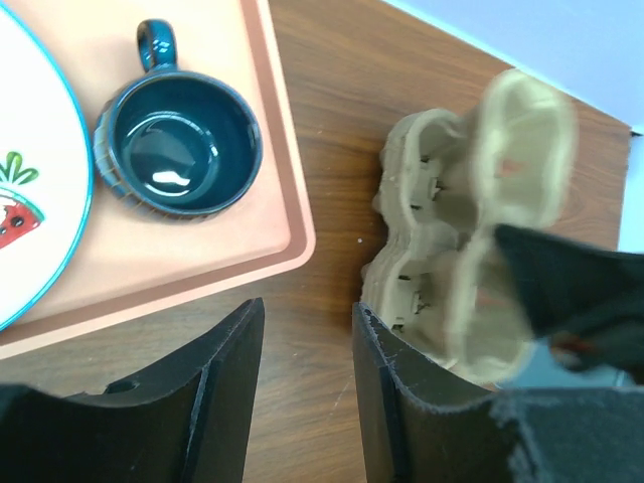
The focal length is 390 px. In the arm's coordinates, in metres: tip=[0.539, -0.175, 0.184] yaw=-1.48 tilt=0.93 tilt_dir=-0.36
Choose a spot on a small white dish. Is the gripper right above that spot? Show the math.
Small white dish: at (45, 150)
Going straight down, the gripper lands at: (212, 275)
Offset right in the image ≈ -0.091 m
Offset up in the image ≈ 0.074 m
Image right, in the arm's axes = (cos(yaw), sin(yaw)) = (cos(-1.48), sin(-1.48)) = (0.091, -0.996)
Image up, in the arm's axes = (-sin(yaw), cos(yaw)) = (0.996, 0.091)
Move = offset right × image right + offset up × image up = -0.091 × (0.091, -0.996) + 0.074 × (0.996, 0.091) = (0.065, 0.097) m
Target = tip + move = (0.539, -0.175) + (0.065, 0.097) = (0.604, -0.078) m
Length of the move = √(0.065² + 0.097²) = 0.117 m
Lined up (within 0.02 m)? 0.117 ≥ 0.02, so no
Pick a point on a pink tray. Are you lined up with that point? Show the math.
Pink tray: at (135, 267)
Going straight down, the gripper lands at: (212, 275)
Offset right in the image ≈ -0.046 m
Offset up in the image ≈ 0.006 m
Image right, in the arm's axes = (cos(yaw), sin(yaw)) = (cos(-1.48), sin(-1.48)) = (0.091, -0.996)
Image up, in the arm's axes = (-sin(yaw), cos(yaw)) = (0.996, 0.091)
Move = offset right × image right + offset up × image up = -0.046 × (0.091, -0.996) + 0.006 × (0.996, 0.091) = (0.002, 0.046) m
Target = tip + move = (0.539, -0.175) + (0.002, 0.046) = (0.541, -0.129) m
Length of the move = √(0.002² + 0.046²) = 0.046 m
Lined up (within 0.02 m)? 0.046 ≥ 0.02, so no
